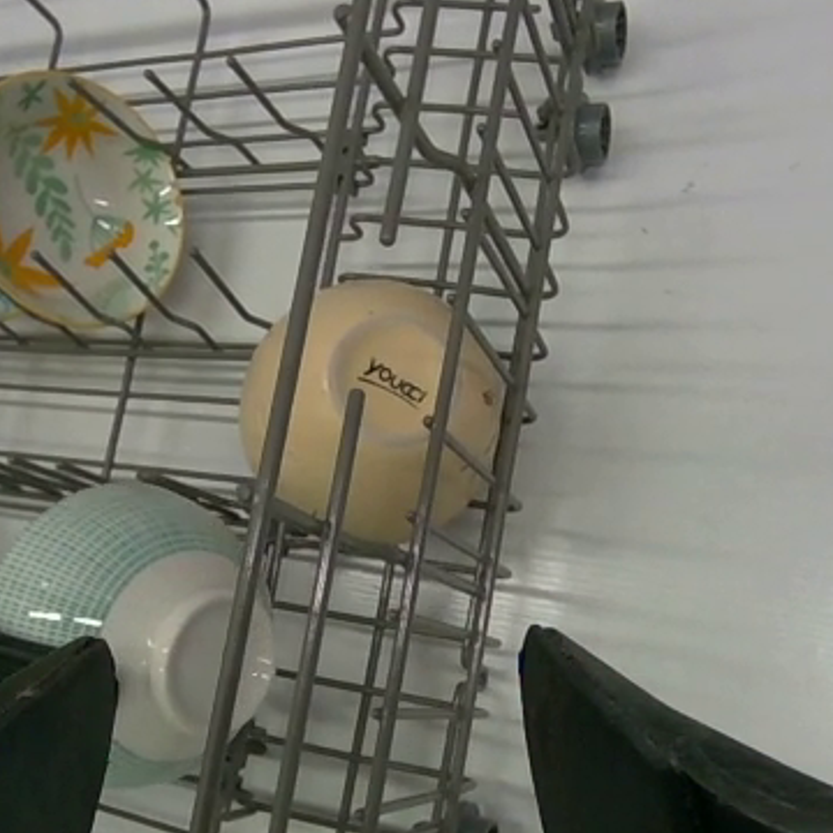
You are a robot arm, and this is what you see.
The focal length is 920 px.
Operator: Would the gripper have to move left or right to meet the tan bowl seen at <378, 334>? Reply in plain English.
Robot: Relative to my fingers, the tan bowl seen at <378, 334> is on my right.
Operator: what's the forward distance to the dish rack seen at <461, 61> from the fingertips along the approach axis
Measure in m. A rough figure will do. Reply in plain English.
Robot: Measured along the approach axis, the fingertips are short of the dish rack seen at <461, 61> by 0.39 m.
Operator: How far into the scene is the tan bowl seen at <378, 334>, counting from the camera, in m? A rough figure will do. Reply in plain English.
Robot: From where the picture was taken, the tan bowl seen at <378, 334> is about 0.33 m away.
Operator: Side offset from my fingertips to the dish rack seen at <461, 61>, in m? A rough figure will do. Reply in plain English.
Robot: Laterally, the dish rack seen at <461, 61> lies away from the gripper tips by 0.06 m to the right.
Operator: How far apart are the fingertips and the floral bowl seen at <63, 177>, in m? A rough figure will do. Reply in plain English.
Robot: The floral bowl seen at <63, 177> is located 0.41 m from the end effector's fingertips.
